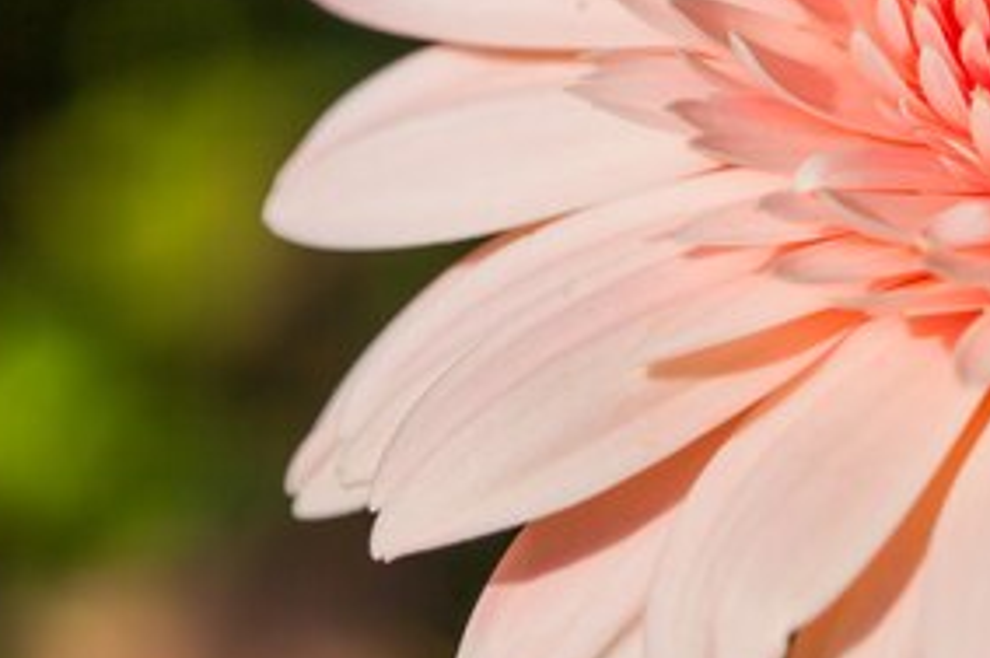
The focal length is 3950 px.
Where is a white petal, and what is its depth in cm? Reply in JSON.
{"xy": [463, 155], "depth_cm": 21.1}
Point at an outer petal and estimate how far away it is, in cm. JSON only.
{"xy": [568, 421], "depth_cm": 19.3}
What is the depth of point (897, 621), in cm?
18.9
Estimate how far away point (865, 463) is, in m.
0.189
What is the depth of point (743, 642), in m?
0.184
